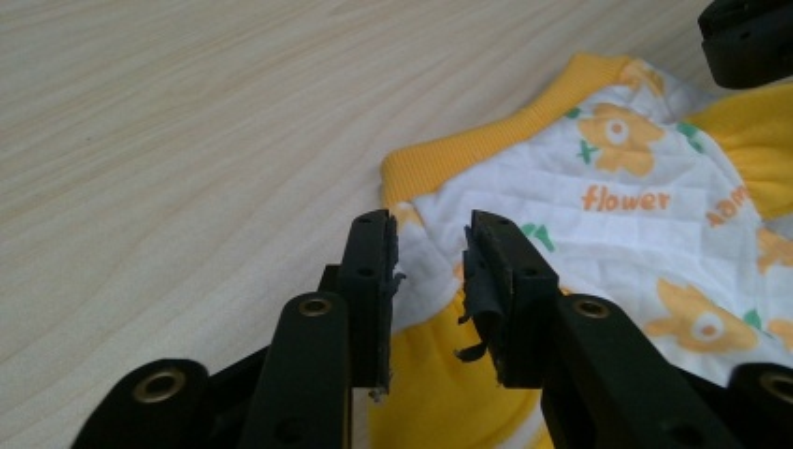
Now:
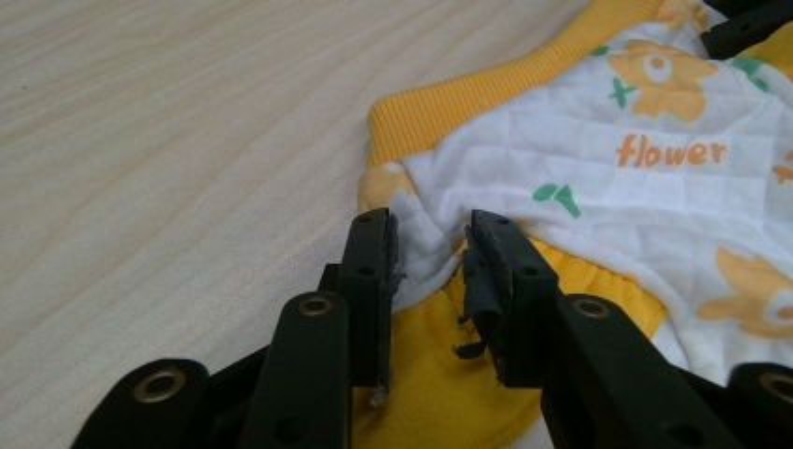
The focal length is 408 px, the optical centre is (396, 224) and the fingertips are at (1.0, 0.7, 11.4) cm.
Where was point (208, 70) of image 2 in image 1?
[242, 123]
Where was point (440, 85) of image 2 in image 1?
[441, 139]
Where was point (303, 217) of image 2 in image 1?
[324, 250]
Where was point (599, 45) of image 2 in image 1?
[572, 107]
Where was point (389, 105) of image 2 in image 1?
[400, 156]
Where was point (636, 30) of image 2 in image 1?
[604, 93]
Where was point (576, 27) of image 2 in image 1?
[554, 89]
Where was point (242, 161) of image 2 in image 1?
[272, 203]
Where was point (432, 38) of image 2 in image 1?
[431, 96]
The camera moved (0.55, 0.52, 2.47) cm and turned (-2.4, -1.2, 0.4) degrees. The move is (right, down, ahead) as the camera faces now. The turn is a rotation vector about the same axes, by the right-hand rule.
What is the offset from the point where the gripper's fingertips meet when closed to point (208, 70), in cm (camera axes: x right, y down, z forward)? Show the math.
Same point in image 1: (242, 123)
Lens distortion: small
Without the rotation = (242, 123) rotated by (2.4, 1.2, -0.4) degrees = (249, 107)
Disparity in x = 249 - 208 = 41 px
Pixels from centre = 249 - 396 = -147 px
Depth = (focal length * move right - pixels from centre * move ahead) / disparity = (408 * 0.55 - (-147) * 2.47) / 41 = (224.4 - (-363.09)) / 41 = 587.49 / 41 = 14.3 cm
Right of the camera: about -6.7 cm
Down from the camera: about -5.5 cm
Offset = (right, down, depth) - fingertips = (-6.7, -5.5, 14.3) - (1.0, 0.7, 11.4) = (-7.7, -6.2, 2.9) cm
Between the fingers? no
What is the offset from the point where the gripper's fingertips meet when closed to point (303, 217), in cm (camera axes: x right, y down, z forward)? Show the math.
Same point in image 1: (324, 250)
Lens distortion: small
Without the rotation = (324, 250) rotated by (2.4, 1.2, -0.4) degrees = (333, 233)
Disparity in x = 333 - 303 = 30 px
Pixels from centre = 333 - 396 = -63 px
Depth = (focal length * move right - pixels from centre * move ahead) / disparity = (408 * 0.55 - (-63) * 2.47) / 30 = (224.4 - (-155.61)) / 30 = 380.01 / 30 = 12.7 cm
Right of the camera = (x - centre x) * depth / focal length = (303 - 396) * 12.7 / 408 = -2.9 cm
Down from the camera = (y - centre y) * depth / focal length = (217 - 224) * 12.7 / 408 = -0.2 cm
Offset = (right, down, depth) - fingertips = (-2.9, -0.2, 12.7) - (1.0, 0.7, 11.4) = (-3.9, -0.9, 1.3) cm
Between the fingers? no
